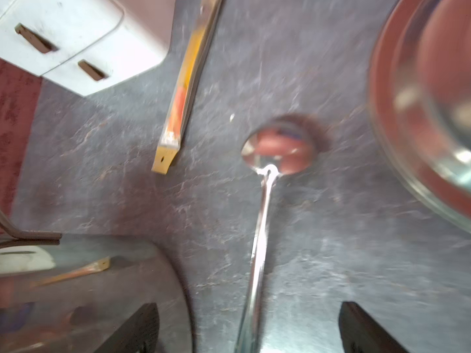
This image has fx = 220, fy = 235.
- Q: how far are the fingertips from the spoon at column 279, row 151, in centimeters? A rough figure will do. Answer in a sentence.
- From the end effector fingertips to the spoon at column 279, row 151 it is 15 cm.
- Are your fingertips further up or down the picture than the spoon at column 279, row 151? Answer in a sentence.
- The fingertips are further down in the picture.
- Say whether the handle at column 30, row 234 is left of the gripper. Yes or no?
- yes
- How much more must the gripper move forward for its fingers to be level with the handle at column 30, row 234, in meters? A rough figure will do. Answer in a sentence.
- Counting only the direction the gripper points, the handle at column 30, row 234 is ahead of the jaw tips by 0.09 m.
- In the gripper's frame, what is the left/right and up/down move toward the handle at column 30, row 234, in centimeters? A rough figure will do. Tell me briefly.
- Shift 19 cm left and 3 cm down.
